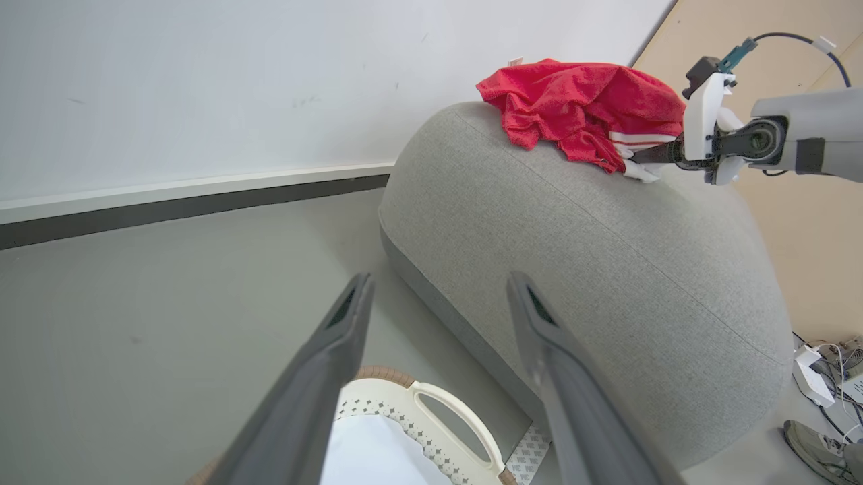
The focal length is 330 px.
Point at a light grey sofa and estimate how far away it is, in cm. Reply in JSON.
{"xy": [574, 249], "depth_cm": 37.2}
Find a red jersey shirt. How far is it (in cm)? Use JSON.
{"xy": [580, 101], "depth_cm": 39.4}
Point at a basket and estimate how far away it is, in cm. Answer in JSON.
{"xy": [411, 397], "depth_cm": 33.0}
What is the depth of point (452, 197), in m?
0.446
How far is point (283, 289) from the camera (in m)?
0.519
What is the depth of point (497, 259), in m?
0.422
